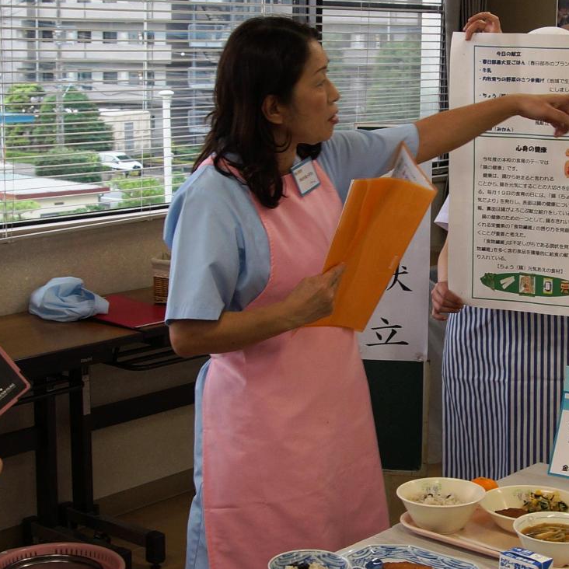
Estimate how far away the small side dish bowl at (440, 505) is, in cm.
198.8
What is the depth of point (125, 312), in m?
3.725
